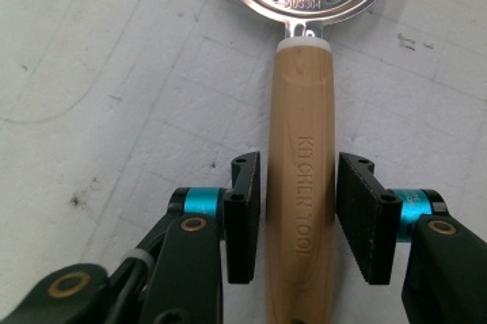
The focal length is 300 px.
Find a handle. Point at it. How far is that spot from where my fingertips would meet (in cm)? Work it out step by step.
Where the fingertips would meet: pixel (296, 182), depth ≈ 11.4 cm
Handle: pixel (300, 168), depth ≈ 9.7 cm
Ahead = object depth - fingertip depth = 9.7 - 11.4 = -1.7 cm
Right of the fingertips ≈ 0.0 cm
Down from the fingertips ≈ -0.5 cm
Distance = sqrt(ahead^2 + right^2 + down^2) = sqrt((-1.7)^2 + 0.0^2 + (-0.5)^2) = 1.8 cm
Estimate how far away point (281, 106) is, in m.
0.101
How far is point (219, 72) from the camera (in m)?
0.121
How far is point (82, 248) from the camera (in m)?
0.108
